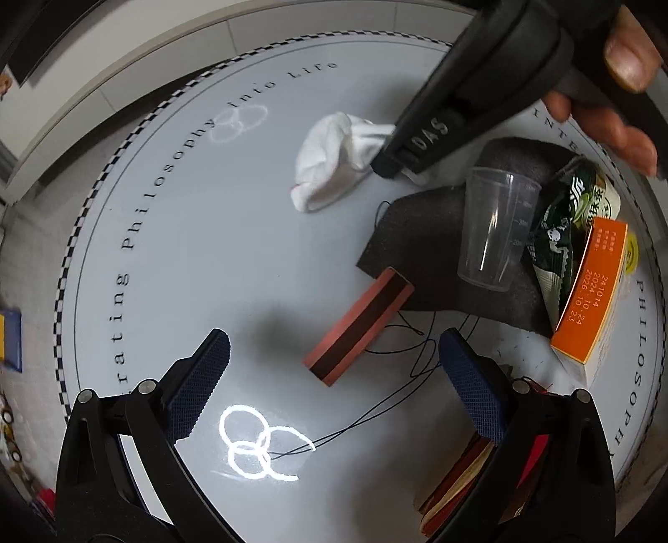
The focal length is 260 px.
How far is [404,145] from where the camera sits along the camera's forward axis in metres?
0.122

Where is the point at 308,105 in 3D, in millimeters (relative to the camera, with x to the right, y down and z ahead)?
(-24, -146, 199)

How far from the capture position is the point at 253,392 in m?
0.127

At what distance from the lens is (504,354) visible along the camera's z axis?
5.08 inches

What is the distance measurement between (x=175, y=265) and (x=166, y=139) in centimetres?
14.9

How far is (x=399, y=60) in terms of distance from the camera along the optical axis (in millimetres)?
228

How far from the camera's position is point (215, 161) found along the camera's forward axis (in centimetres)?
18.1

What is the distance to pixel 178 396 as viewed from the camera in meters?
0.062

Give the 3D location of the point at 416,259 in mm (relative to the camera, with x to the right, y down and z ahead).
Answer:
(47, -5, 145)

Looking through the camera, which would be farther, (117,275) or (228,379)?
(117,275)

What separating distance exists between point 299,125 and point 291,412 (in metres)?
0.208

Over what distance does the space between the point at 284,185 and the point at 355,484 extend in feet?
0.641

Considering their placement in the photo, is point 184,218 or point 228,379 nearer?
point 228,379

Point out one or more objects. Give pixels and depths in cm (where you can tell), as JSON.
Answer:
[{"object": "green wrapper", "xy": [558, 234]}, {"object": "clear measuring cup", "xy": [493, 234]}, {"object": "loose black thread", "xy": [397, 400]}, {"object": "glove", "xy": [330, 167], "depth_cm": 14.5}, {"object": "orange box", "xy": [593, 292]}, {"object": "dark felt cloth", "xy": [410, 237], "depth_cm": 14.9}]

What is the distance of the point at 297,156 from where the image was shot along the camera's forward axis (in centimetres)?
17.8

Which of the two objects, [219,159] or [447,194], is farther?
[219,159]

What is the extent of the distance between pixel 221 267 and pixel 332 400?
4.07 inches

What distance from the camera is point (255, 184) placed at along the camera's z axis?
171 millimetres
